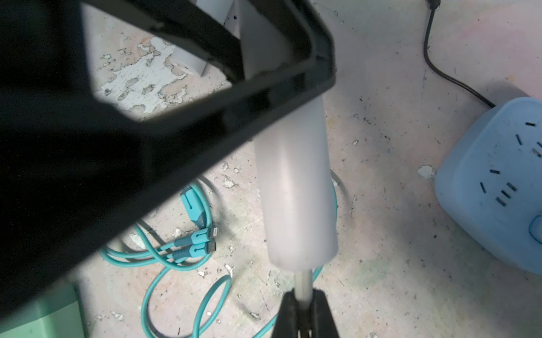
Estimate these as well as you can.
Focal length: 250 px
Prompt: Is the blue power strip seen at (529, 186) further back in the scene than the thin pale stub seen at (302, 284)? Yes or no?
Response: Yes

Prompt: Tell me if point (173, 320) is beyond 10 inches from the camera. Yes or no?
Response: No

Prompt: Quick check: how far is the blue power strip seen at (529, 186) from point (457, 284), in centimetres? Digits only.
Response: 8.4

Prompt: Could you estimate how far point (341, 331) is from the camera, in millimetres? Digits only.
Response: 190

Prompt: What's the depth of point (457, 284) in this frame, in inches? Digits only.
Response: 7.1

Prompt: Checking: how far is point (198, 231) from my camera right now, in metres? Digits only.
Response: 0.195

